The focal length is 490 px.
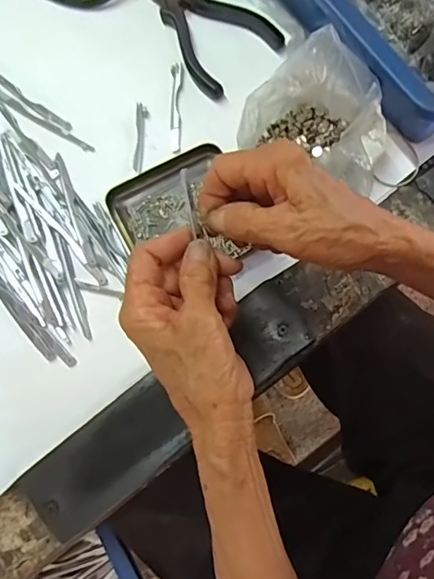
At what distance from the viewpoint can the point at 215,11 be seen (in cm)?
43.9

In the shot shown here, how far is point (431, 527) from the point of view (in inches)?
12.39

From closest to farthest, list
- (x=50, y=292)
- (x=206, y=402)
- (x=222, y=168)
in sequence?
(x=206, y=402)
(x=222, y=168)
(x=50, y=292)

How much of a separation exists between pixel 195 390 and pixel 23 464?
0.162m

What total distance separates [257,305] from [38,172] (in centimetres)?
20.5

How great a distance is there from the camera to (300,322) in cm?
34.3

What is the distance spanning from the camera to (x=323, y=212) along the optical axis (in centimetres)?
24.9

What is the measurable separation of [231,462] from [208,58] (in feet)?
1.108

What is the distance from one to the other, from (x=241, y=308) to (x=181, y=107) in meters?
0.183

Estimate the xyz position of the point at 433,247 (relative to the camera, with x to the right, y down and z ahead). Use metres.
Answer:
(0.119, -0.023, 0.259)

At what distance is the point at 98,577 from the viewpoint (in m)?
0.455

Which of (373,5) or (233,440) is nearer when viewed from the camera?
(233,440)

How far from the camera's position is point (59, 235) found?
38.4cm

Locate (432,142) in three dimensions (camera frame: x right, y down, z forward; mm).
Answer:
(173, -117, 383)

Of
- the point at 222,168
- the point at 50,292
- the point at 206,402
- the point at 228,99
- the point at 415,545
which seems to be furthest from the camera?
the point at 228,99

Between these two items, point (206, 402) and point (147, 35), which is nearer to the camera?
point (206, 402)

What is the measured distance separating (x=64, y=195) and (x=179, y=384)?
0.211m

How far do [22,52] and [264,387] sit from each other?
35.3cm

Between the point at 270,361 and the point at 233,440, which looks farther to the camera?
the point at 270,361

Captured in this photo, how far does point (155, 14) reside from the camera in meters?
0.445

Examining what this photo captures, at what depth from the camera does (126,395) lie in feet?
1.121

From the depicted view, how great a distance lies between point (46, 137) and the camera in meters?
0.420

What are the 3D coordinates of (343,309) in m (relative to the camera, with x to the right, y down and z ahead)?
(0.093, 0.015, 0.352)
